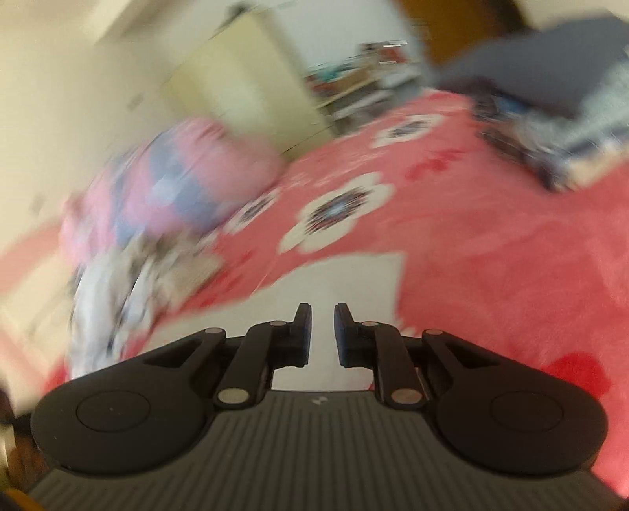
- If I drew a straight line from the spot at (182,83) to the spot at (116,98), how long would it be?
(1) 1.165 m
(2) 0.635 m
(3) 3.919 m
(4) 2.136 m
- (2) 0.635 m
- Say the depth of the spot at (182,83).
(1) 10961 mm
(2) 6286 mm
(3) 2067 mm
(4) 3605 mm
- (3) 2067 mm
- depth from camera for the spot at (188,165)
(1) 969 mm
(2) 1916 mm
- (1) 969 mm
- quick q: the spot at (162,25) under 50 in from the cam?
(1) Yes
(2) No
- (2) No
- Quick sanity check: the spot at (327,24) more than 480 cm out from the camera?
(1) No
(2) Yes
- (1) No
